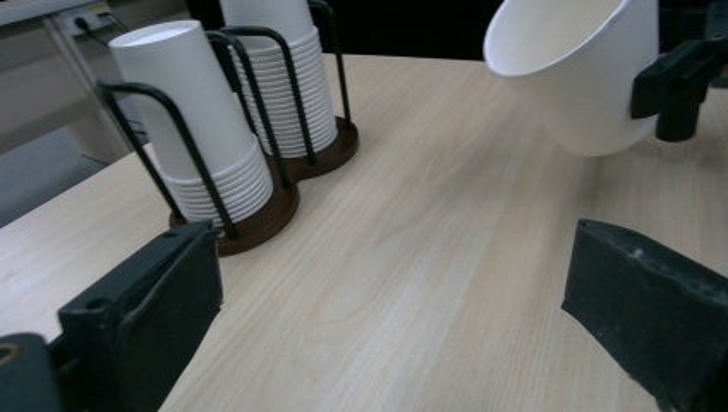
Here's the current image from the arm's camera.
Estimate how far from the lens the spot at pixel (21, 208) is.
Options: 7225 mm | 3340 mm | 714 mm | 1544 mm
1544 mm
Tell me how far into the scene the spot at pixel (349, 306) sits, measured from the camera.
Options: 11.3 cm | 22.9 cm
22.9 cm
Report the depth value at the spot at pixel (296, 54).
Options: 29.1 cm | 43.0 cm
29.1 cm
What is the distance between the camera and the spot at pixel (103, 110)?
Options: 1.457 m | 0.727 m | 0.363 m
1.457 m
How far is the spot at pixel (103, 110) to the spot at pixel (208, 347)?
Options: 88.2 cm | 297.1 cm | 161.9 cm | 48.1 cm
161.9 cm
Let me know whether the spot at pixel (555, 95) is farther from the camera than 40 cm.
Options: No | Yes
No
